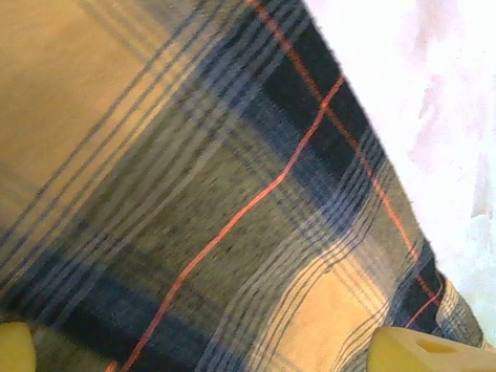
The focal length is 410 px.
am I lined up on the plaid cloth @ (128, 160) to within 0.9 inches No
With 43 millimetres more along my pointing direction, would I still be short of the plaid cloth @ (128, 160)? No
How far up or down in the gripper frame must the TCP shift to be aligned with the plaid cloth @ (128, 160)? Up: 1.5 inches
